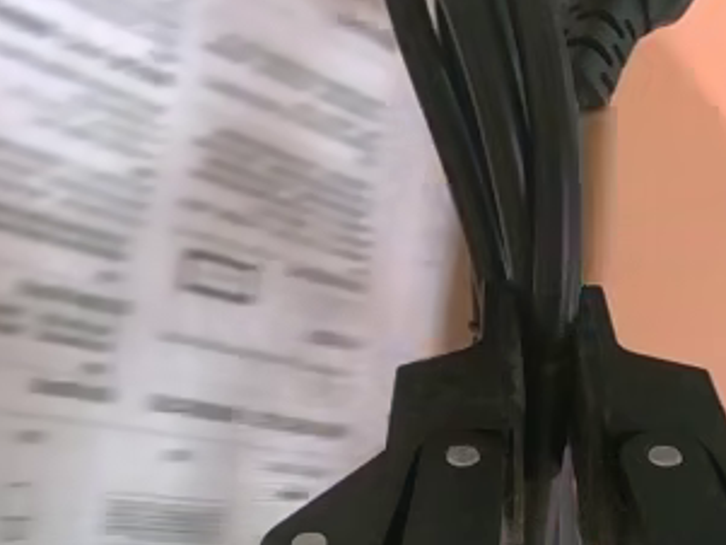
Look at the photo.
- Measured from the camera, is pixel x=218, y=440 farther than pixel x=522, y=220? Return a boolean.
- True
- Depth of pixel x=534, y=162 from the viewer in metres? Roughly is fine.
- 0.13 meters.
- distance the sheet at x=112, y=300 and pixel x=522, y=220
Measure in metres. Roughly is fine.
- 0.11 meters.
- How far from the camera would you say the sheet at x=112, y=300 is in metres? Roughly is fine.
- 0.22 meters.
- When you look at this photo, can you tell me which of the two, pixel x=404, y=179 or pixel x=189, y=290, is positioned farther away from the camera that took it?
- Pixel x=404, y=179.
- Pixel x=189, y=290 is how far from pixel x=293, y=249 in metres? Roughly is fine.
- 0.03 meters.
